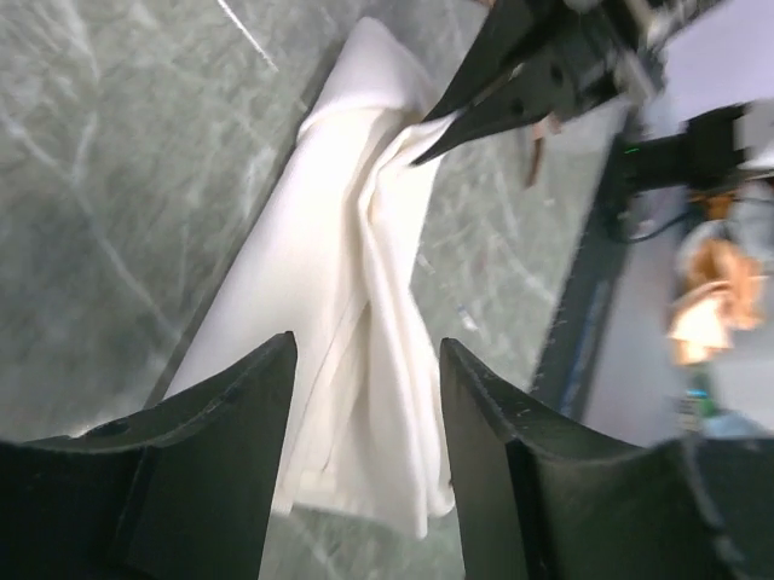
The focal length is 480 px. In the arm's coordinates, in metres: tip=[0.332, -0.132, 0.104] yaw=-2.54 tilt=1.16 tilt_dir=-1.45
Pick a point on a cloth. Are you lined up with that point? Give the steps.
Cloth: at (321, 271)
Spot straight below the gripper: (229, 340)
Gap right in the picture: about 0.048 m
Gap up in the picture: about 0.035 m
Picture right, in the arm's axes = (cos(yaw), sin(yaw)) = (cos(-2.54), sin(-2.54)) = (-0.824, -0.566)
Picture up, in the arm's axes = (-sin(yaw), cos(yaw)) = (0.566, -0.824)
Move = gap right * picture right + gap up * picture up = 0.048 * (-0.824, -0.566) + 0.035 * (0.566, -0.824) = (-0.020, -0.056) m
Goal = tip + move = (0.332, -0.132) + (-0.020, -0.056) = (0.312, -0.188) m
Length of the move = sqrt((-0.020)^2 + (-0.056)^2) = 0.059 m
Lined up (within 0.02 m)? 0.059 >= 0.02, so no
